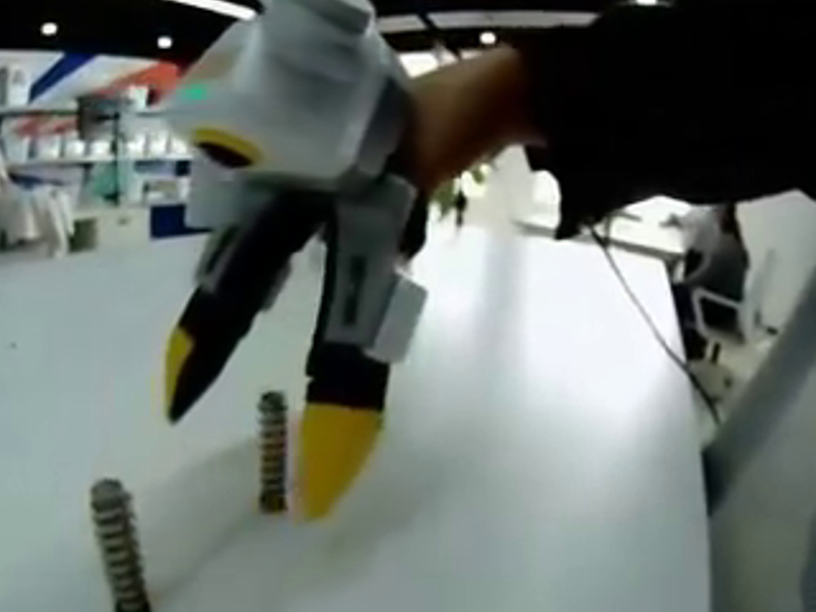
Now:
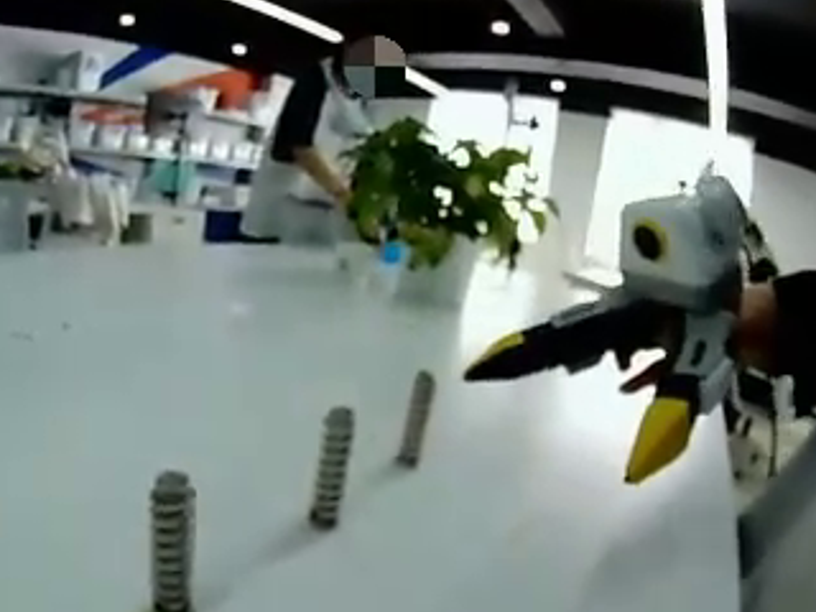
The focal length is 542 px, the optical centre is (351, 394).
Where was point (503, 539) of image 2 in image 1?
[458, 498]
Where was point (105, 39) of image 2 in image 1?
[30, 51]
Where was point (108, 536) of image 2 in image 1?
[70, 548]
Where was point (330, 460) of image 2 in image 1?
[270, 444]
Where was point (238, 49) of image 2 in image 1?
[164, 42]
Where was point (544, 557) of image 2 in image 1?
[501, 511]
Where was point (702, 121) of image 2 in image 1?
hidden
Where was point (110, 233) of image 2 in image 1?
[57, 244]
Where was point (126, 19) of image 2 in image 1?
[48, 28]
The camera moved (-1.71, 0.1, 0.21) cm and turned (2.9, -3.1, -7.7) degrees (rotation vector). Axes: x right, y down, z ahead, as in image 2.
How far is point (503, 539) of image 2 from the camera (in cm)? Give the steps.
In image 1: (458, 498)
Lens distortion: too large to triangulate
Depth ~ 26.8 cm
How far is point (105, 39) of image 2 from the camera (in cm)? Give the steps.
In image 1: (30, 51)
Lens distortion: too large to triangulate
Depth ~ 376.2 cm
